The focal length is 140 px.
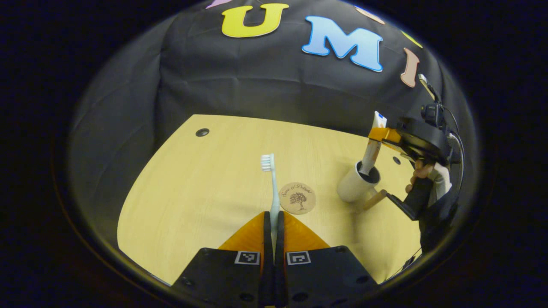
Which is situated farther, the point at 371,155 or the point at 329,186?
the point at 329,186

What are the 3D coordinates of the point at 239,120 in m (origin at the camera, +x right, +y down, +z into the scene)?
(-0.168, -0.196, 0.615)

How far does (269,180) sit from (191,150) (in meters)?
0.319

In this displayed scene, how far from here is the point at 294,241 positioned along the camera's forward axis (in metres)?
0.086

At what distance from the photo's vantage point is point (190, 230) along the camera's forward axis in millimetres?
247

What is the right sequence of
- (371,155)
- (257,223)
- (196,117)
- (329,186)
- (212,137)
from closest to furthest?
(257,223), (371,155), (329,186), (212,137), (196,117)

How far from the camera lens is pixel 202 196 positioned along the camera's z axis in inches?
12.83

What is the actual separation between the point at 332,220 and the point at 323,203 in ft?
0.206

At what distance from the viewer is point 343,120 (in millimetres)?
660

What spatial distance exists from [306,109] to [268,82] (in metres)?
0.255

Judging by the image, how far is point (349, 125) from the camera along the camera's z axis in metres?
0.675

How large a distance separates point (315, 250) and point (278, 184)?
320 mm

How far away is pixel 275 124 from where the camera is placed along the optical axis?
24.22 inches

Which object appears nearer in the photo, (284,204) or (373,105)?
(284,204)

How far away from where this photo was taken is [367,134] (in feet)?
2.227

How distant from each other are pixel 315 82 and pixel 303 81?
2.26 inches

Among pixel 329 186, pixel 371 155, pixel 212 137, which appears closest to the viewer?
pixel 371 155

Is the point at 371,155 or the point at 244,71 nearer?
the point at 371,155

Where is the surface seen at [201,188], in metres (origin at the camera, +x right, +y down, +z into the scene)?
(-0.213, 0.101, 0.345)

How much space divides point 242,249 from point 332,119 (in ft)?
2.453

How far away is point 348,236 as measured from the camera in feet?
0.873

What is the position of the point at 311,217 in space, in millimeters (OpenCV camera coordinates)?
(93, 177, 312)

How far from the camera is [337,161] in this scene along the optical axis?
0.475m
